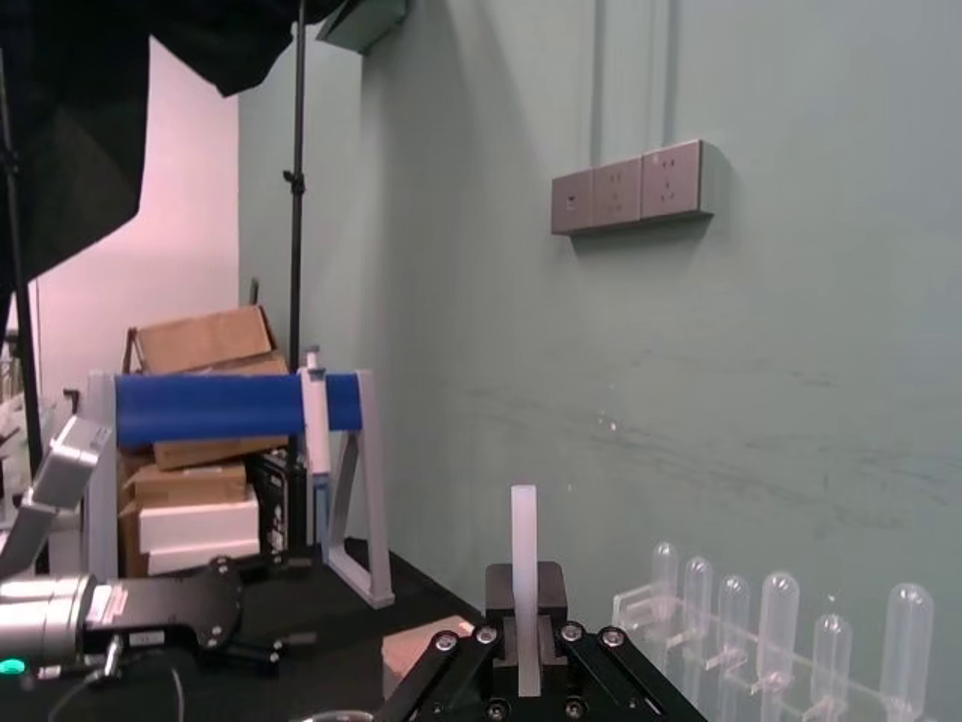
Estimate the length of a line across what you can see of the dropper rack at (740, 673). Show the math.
Actual span: about 14.2 cm
Opposite edges: (613, 619), (926, 671)
Apparent span = sqrt((926 - 613)^2 + (671 - 619)^2) = 317 px
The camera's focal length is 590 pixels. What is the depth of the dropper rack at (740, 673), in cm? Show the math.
Distance = focal length * actual span / apparent span = 590 * 14.2 / 317 = 26.4 cm
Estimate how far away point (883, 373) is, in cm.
59.4
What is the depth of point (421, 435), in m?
1.33
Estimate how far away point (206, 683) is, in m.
0.54
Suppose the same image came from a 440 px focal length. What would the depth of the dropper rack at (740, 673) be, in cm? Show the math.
Distance = focal length * actual span / apparent span = 440 * 14.2 / 317 = 19.7 cm
